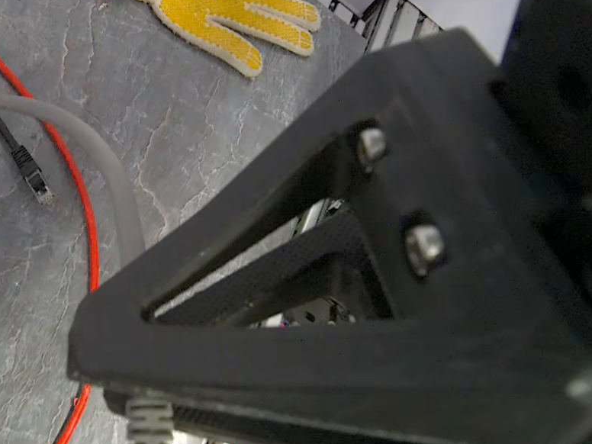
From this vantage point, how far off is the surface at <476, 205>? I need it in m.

0.092

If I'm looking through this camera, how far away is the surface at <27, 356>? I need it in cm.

29.7

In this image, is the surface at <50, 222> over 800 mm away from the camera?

no

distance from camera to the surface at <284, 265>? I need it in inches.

5.0

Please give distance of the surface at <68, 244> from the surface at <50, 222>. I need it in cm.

2.0

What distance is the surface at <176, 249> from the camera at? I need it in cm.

10.5

